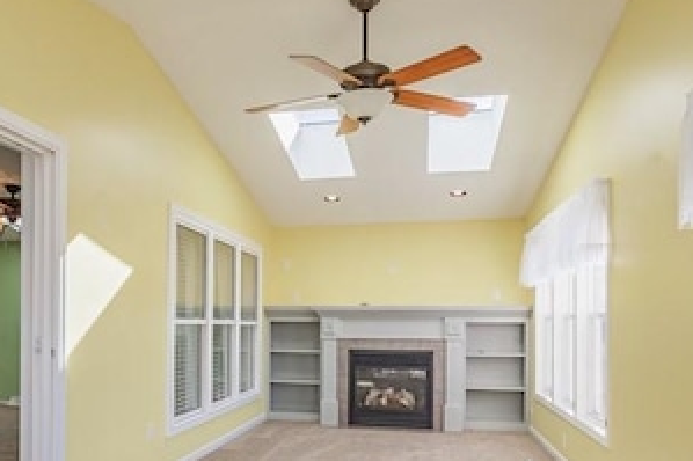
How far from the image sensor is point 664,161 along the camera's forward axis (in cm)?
328

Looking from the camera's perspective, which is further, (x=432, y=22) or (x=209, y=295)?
(x=209, y=295)

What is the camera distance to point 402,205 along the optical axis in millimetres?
7211

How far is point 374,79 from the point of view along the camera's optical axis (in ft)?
11.9

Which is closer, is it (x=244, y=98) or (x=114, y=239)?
(x=114, y=239)

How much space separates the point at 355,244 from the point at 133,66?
406 cm

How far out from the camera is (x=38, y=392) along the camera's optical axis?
286 centimetres

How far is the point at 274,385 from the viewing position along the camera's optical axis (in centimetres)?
739

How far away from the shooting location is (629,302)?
3.70 m

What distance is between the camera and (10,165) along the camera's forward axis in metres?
5.50

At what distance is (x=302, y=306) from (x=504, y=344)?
2398 millimetres

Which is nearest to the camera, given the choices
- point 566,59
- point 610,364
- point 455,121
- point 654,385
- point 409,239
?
point 654,385

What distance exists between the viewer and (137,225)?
13.4 ft

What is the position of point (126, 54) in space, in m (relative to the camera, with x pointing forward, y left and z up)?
(4.10, 1.49, 1.15)

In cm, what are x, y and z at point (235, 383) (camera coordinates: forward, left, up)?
(614, 119, -163)

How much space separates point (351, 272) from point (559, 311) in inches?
103

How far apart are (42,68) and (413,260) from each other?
523cm

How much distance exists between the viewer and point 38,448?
281cm

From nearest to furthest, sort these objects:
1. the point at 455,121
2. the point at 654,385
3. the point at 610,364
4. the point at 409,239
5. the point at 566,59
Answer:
the point at 654,385 < the point at 610,364 < the point at 566,59 < the point at 455,121 < the point at 409,239

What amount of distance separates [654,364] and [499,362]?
4121 mm

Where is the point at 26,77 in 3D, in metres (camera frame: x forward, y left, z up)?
(2.94, 1.59, 0.75)

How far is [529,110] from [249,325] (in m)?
3.53
